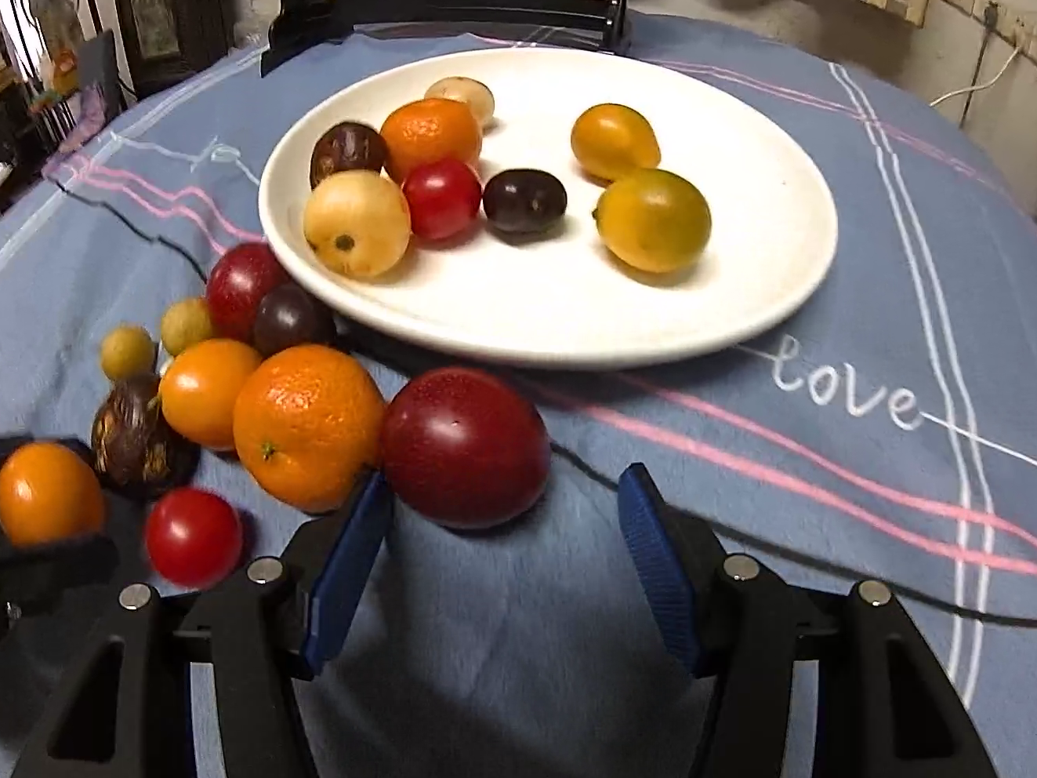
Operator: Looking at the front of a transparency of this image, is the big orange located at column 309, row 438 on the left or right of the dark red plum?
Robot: Left
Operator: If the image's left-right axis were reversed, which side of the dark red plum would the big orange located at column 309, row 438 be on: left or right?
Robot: Right
